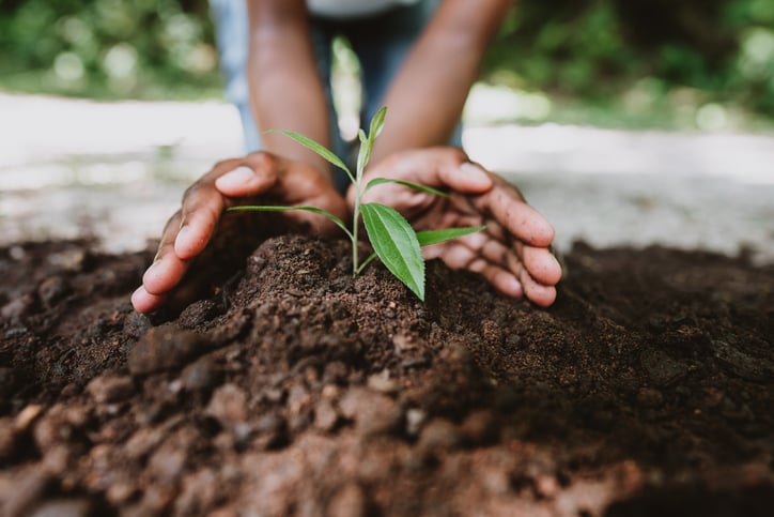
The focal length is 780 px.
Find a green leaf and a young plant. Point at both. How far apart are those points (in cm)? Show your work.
Green leaf: at (293, 208), depth ≈ 39.0 cm
Young plant: at (376, 216), depth ≈ 39.9 cm
Gap in the image plane ≈ 4.2 cm
Depth gap = 39.9 - 39.0 = 0.9 cm
Total distance = √(gap in the image plane² + depth gap²) = √(4.2² + 0.9²) = 4.3 cm
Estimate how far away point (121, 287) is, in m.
0.510
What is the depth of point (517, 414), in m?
0.335
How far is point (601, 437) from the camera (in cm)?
33.7
